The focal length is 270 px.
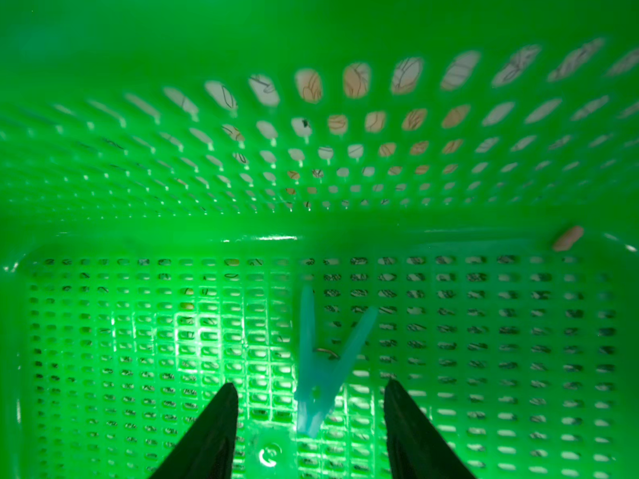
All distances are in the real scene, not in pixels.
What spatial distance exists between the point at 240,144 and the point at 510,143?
0.074m

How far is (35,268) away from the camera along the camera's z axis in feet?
0.478

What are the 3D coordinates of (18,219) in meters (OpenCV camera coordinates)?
(-0.149, -0.009, 0.127)

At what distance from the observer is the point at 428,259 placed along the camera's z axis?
4.69 inches

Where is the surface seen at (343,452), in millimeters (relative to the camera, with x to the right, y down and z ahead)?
(11, 93, 127)

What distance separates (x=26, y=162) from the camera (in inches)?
3.29

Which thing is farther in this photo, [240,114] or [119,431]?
[119,431]

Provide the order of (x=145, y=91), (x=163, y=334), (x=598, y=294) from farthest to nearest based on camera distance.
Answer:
1. (x=163, y=334)
2. (x=598, y=294)
3. (x=145, y=91)

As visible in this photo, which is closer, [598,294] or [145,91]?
[145,91]

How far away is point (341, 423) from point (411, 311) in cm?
5.9

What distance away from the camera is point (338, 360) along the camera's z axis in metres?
0.125

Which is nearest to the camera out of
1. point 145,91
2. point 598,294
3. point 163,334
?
point 145,91

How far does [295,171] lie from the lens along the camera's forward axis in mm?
90

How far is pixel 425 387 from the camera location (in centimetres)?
12.1

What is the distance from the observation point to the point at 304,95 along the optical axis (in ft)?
0.200

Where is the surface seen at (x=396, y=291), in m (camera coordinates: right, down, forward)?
(0.034, 0.021, 0.121)

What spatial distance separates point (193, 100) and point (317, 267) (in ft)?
0.265

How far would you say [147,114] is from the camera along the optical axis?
0.217 feet

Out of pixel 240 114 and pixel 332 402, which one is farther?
pixel 332 402

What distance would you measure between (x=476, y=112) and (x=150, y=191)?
10.9 cm

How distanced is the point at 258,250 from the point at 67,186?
0.076 meters

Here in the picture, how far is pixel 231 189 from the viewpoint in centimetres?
10.3

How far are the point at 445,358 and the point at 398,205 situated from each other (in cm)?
6.6
